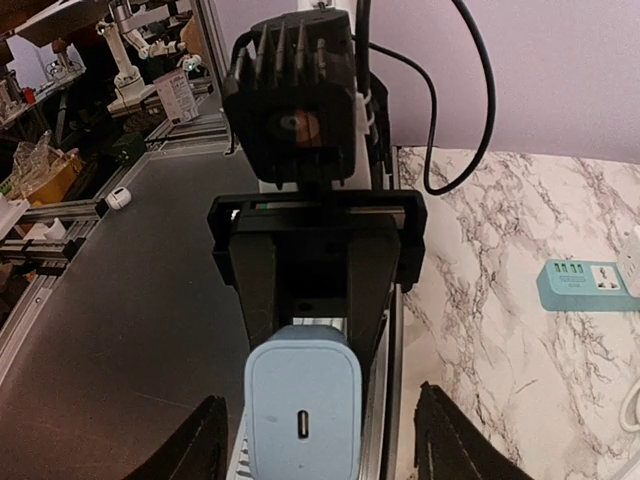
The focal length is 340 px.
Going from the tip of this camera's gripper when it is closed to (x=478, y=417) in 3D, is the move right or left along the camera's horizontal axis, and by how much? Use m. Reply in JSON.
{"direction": "right", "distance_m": 0.145}

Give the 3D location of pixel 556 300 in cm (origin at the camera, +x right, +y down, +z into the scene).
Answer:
(25.5, 6.6, 29.4)

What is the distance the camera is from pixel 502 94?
0.527m

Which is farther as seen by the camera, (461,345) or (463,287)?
(463,287)

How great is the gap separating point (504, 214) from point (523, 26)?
34.1 cm

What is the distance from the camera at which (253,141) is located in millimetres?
100

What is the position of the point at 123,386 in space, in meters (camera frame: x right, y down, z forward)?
(-0.205, 0.163, 0.315)

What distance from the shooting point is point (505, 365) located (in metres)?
0.278

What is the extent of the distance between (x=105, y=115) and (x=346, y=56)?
3.875 metres

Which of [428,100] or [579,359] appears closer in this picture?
[579,359]

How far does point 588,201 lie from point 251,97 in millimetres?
550

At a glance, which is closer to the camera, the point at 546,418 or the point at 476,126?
the point at 546,418

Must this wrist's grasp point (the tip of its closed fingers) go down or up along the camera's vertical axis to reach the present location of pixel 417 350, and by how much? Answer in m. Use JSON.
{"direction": "down", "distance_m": 0.056}

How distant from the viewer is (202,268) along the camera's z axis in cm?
42.9

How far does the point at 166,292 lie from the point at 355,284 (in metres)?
0.346

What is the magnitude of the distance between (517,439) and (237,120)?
1.035ft

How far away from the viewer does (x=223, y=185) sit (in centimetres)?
56.2

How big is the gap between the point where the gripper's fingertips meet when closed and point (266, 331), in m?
0.037

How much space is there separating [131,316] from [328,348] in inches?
15.39

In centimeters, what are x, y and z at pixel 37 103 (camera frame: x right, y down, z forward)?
(-248.8, -121.5, 228.2)

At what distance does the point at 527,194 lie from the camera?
1.447ft

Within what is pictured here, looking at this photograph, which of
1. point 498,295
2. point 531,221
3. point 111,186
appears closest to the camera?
point 498,295

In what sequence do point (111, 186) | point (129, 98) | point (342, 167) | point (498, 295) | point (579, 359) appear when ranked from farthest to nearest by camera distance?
point (129, 98)
point (111, 186)
point (498, 295)
point (579, 359)
point (342, 167)

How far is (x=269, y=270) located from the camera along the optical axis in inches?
5.18

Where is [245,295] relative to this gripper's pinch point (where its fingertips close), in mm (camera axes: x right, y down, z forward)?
(-26, -30, 34)

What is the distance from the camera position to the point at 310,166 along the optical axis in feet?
0.362

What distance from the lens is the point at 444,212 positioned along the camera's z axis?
0.439 meters
